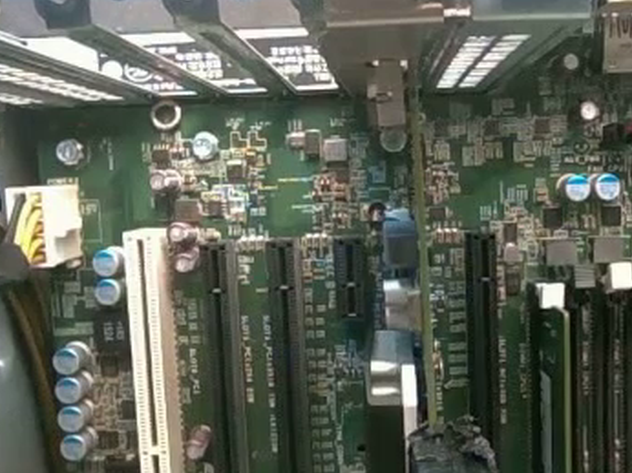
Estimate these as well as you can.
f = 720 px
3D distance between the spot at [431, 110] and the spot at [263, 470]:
5 in
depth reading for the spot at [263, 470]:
9 in
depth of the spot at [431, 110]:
9 in
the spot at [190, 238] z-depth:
9 in
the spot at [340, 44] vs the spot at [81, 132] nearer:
the spot at [340, 44]
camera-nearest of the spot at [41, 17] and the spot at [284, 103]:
the spot at [41, 17]
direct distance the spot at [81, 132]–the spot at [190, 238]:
2 in
